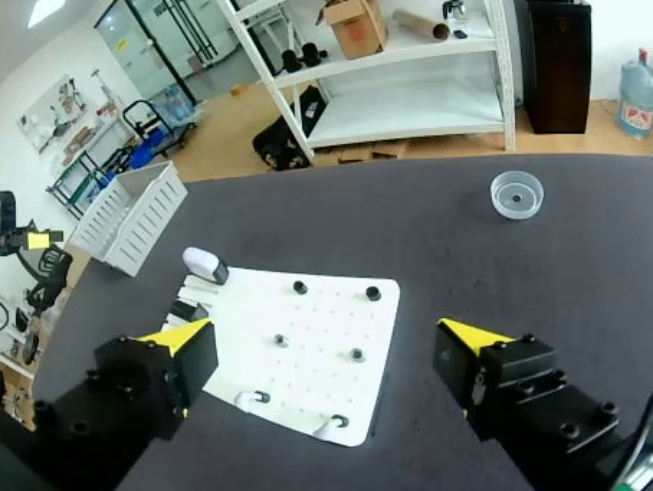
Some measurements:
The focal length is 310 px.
Input: Range to the surface at 501,424, in meters?
Output: about 0.06m
Input: How far from the camera would you say the surface at 118,71 is, in meters?
Output: about 3.48m
Input: Along the viewing direction, how far away is the surface at 504,193, in meters?
Output: about 0.30m
Input: Determine the distance from the surface at 118,71 to the surface at 380,74. (Unit: meters)
Output: about 4.49m
Input: Is the surface at 85,197 at a shallower depth than the surface at 519,87? Yes or no?
Output: no
Input: the surface at 380,74 or the surface at 203,71 nearer to camera
Output: the surface at 380,74
Input: What's the spatial distance between the surface at 203,71 and the surface at 501,424, in meters?
Output: about 4.56m
